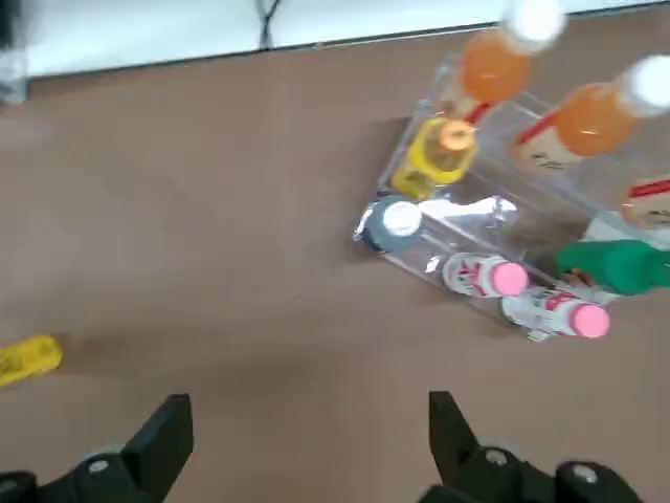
Prompt: Horizontal direction for moving the small white-and-red bottle at (475, 275) to the green bottle at (626, 266)? (left/right)
[A] left [B] right
Response: B

Prompt: Quick check: if the gripper pushes 50 cm straight ahead, do the fingertips go beyond the green bottle at (626, 266)?
[A] Yes [B] No
Response: A

Prompt: Would the fingertips overshoot the small white-and-red bottle at (475, 275) if the gripper advanced 30 cm?
[A] No [B] Yes
Response: A

